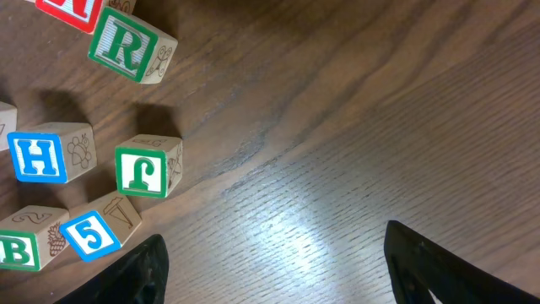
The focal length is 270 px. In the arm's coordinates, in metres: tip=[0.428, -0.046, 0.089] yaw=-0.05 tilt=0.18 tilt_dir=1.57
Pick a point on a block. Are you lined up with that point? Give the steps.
Block: at (51, 147)
Where the gripper would land: (269, 167)
Error right in the picture ≈ -0.124 m
Error up in the picture ≈ 0.020 m
Picture right, in the arm's axes = (cos(yaw), sin(yaw)) = (cos(-0.05), sin(-0.05)) = (0.999, -0.050)
Picture up, in the arm's axes = (-sin(yaw), cos(yaw)) = (0.050, 0.999)
Move = error right × picture right + error up × picture up = -0.124 × (0.999, -0.050) + 0.020 × (0.050, 0.999) = (-0.123, 0.026) m
New position = tip + move = (0.428, -0.046) + (-0.123, 0.026) = (0.305, -0.020) m
Length of the move = √((-0.123)² + 0.026²) = 0.126 m
Lined up (within 0.02 m)? 0.126 ≥ 0.02, so no
